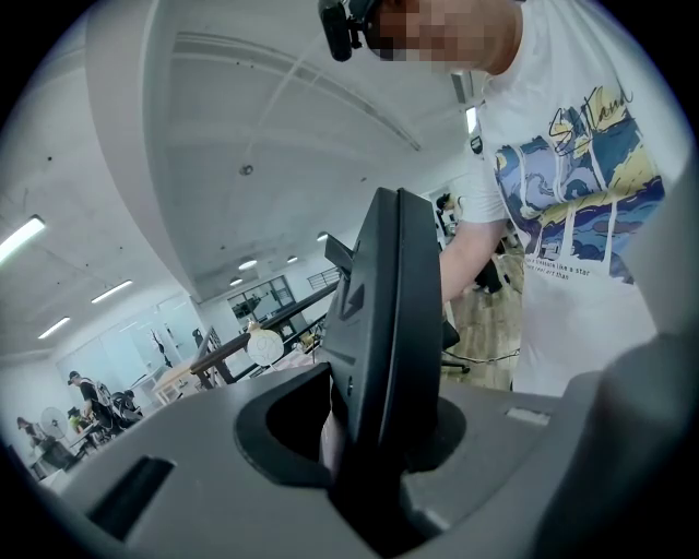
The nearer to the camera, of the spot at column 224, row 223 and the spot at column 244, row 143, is the spot at column 244, row 143.
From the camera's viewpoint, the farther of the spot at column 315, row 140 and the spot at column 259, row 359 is the spot at column 315, row 140.
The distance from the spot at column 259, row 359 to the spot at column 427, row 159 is 20.7 ft.
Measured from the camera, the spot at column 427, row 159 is 14.2 ft away.
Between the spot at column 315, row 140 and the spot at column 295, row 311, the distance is 10.3 ft.
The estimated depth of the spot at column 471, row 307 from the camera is 6.5 ft.
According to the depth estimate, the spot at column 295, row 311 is 4.5 ft from the camera.
